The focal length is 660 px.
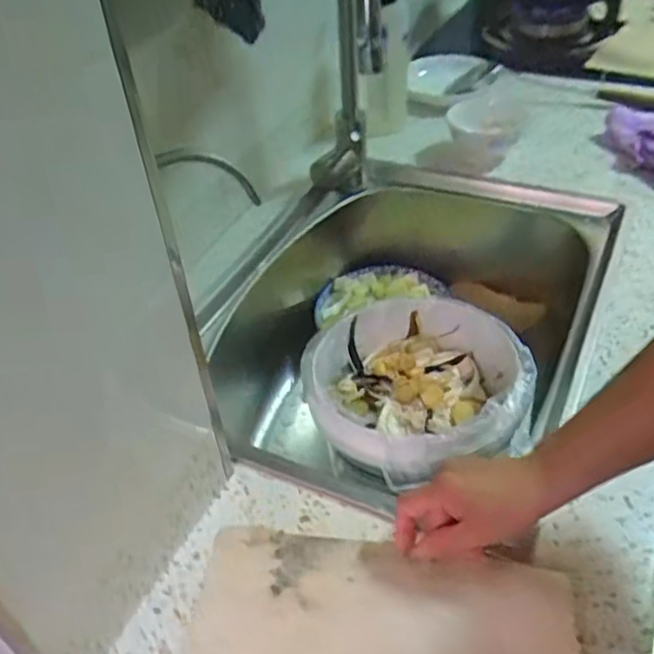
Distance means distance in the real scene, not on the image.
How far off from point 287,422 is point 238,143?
1.244 feet

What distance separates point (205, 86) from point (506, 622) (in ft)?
1.901

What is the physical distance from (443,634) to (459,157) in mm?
672

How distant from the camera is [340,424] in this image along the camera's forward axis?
2.089 ft

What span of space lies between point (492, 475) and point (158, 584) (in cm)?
27.3

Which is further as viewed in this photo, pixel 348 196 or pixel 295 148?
pixel 295 148

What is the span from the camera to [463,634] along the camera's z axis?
0.466m

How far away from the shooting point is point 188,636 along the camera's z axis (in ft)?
1.578

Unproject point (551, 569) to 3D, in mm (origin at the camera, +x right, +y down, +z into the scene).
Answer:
(169, 182, 495)

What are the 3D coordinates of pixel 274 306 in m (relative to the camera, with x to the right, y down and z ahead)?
(-0.071, -0.028, 0.901)

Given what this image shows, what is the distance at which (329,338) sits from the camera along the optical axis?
2.323 feet

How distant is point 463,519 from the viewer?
481mm

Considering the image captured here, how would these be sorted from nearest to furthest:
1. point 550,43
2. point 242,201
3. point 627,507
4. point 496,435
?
point 627,507, point 496,435, point 242,201, point 550,43

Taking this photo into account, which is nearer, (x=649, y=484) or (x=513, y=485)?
(x=513, y=485)

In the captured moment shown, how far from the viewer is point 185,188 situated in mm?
769

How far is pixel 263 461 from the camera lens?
1.955 feet

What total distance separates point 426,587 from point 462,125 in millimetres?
671

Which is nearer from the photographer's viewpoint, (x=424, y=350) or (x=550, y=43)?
(x=424, y=350)

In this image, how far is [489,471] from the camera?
0.486m

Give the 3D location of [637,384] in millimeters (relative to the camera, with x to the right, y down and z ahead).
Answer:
(218, 41, 471)

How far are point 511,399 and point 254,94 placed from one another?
19.36 inches

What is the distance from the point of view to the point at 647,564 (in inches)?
19.95

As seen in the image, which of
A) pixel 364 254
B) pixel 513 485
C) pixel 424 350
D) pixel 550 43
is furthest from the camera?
pixel 550 43
